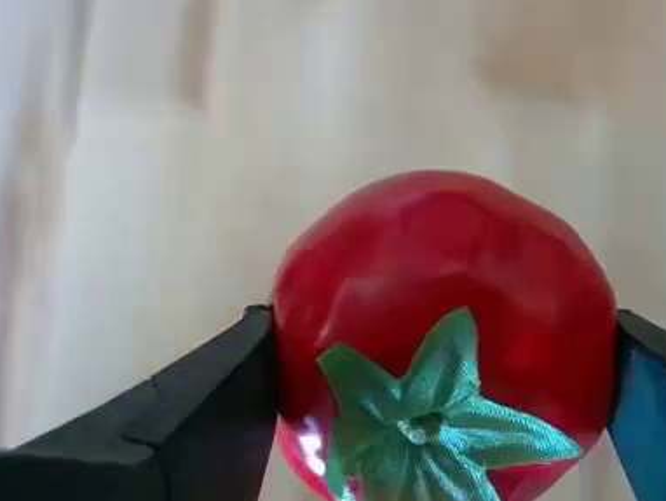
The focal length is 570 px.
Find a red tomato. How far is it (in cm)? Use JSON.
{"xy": [431, 245], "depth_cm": 8.9}
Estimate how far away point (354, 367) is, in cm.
8.5
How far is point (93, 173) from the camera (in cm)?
18.6
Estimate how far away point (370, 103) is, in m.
0.183
